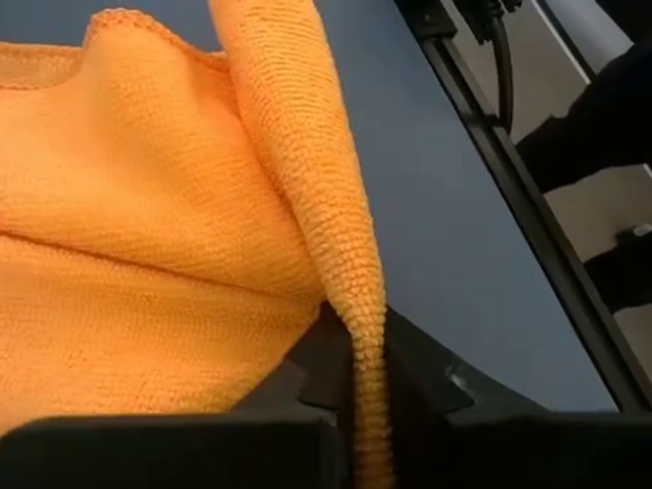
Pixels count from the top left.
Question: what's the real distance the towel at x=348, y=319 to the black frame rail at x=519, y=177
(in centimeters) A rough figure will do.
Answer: 15 cm

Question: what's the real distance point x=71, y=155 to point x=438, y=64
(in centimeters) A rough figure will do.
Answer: 17 cm

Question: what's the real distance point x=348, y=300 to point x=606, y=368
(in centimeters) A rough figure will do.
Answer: 15 cm

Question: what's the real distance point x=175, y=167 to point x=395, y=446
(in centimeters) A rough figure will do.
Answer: 9 cm

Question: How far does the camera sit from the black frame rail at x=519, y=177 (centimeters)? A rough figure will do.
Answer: 21 cm

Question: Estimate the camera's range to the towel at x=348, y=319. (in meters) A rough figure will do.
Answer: 0.09 m

